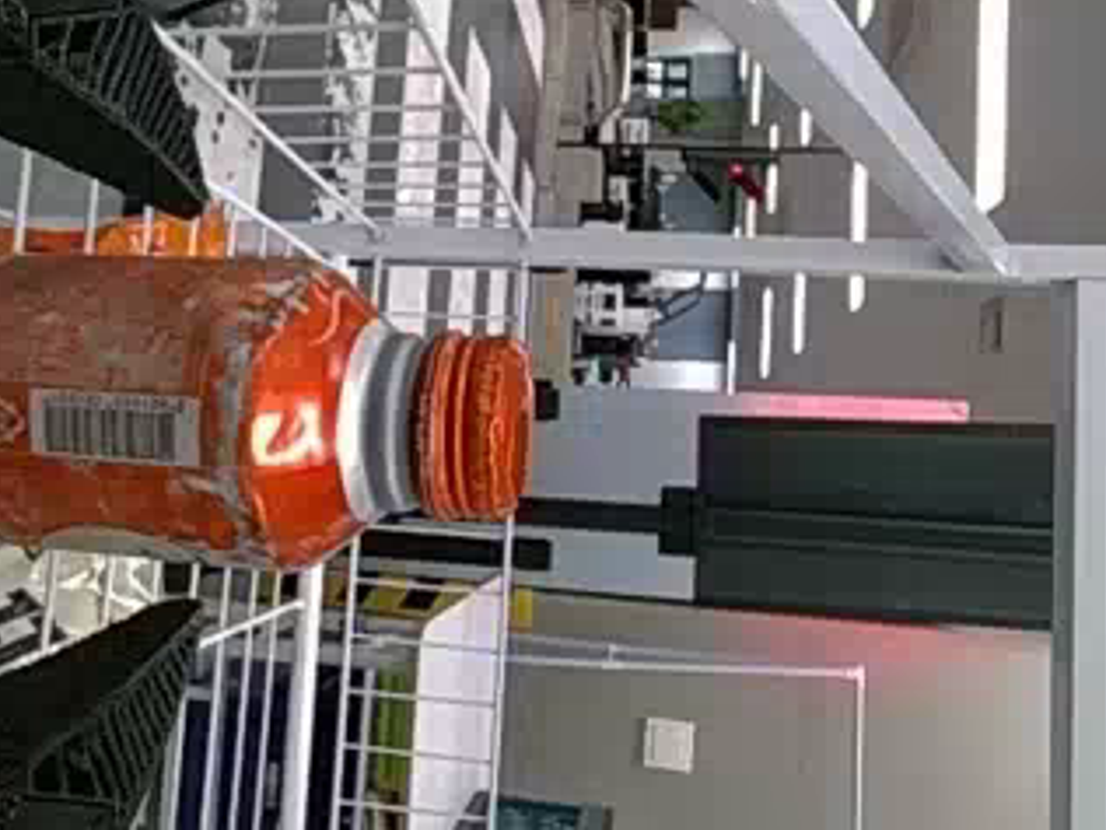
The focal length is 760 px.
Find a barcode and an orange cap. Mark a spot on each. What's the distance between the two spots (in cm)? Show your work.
Barcode: pixel (113, 425), depth ≈ 13.5 cm
Orange cap: pixel (481, 425), depth ≈ 14.0 cm
Gap across the image ≈ 6.6 cm
Depth gap = 14.0 − 13.5 = 0.5 cm
Distance = √(gap across the image² + depth gap²) = √(6.6² + 0.5²) = 6.6 cm
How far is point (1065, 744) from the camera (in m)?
0.316
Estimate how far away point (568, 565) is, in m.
2.027
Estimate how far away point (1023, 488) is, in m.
1.203
